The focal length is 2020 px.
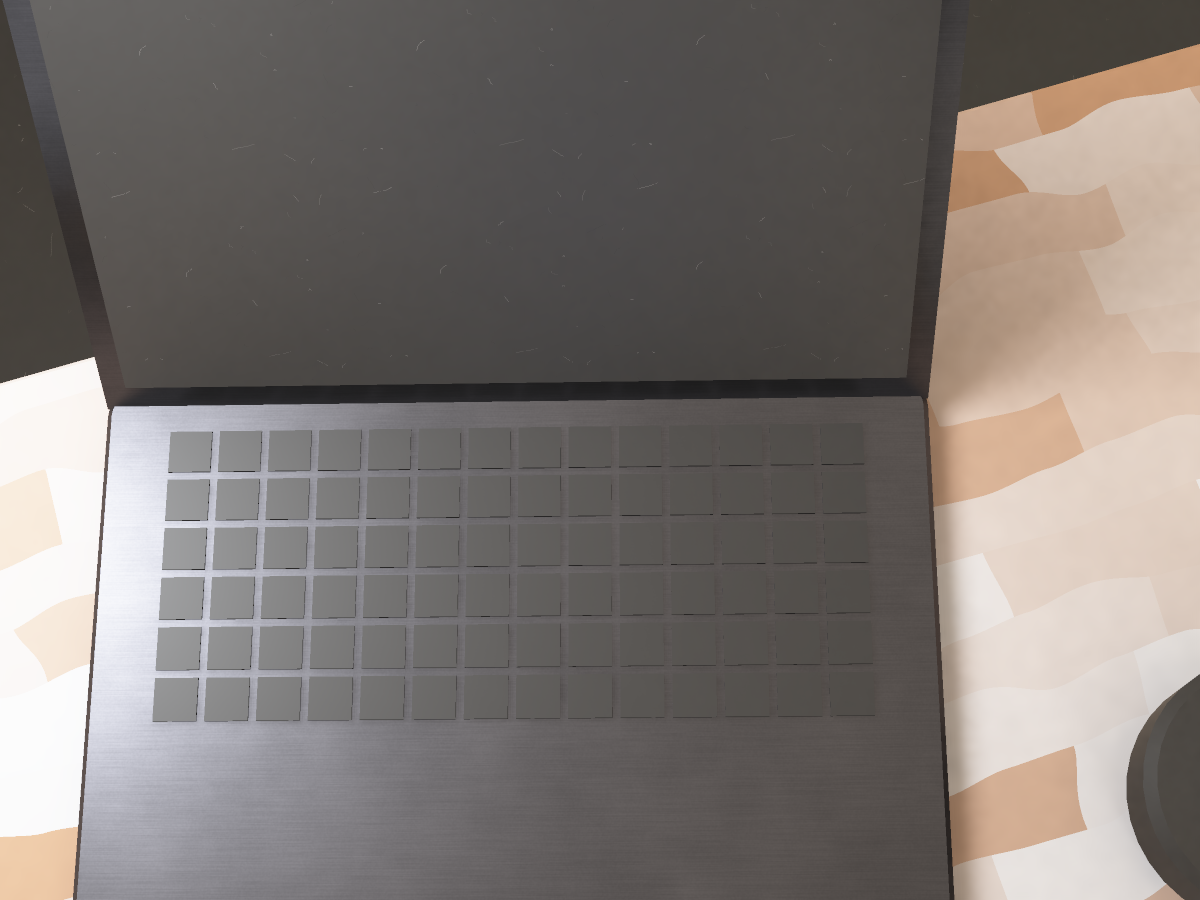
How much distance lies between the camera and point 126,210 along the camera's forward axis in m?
0.713

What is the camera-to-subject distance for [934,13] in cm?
65.6

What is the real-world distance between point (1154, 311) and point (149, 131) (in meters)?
0.386

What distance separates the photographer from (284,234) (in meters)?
0.719

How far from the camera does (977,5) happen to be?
176.3 centimetres

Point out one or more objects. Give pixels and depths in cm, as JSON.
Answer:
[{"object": "laptop", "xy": [509, 443], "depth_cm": 76.5}]

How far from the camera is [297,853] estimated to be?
72.4cm

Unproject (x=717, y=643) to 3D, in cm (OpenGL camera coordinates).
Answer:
(4.3, -7.1, -74.1)

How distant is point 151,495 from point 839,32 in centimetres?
31.0

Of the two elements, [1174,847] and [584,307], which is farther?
[584,307]

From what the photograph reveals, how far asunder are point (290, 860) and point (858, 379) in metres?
0.273

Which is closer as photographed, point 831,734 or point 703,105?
point 703,105

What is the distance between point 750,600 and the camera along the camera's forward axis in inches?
29.31

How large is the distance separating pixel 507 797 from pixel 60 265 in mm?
1115

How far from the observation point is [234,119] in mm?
687

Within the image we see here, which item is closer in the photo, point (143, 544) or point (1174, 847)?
point (1174, 847)

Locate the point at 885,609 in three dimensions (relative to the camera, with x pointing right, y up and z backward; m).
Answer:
(0.105, -0.059, -0.743)

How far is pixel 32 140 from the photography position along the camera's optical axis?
1.754 m
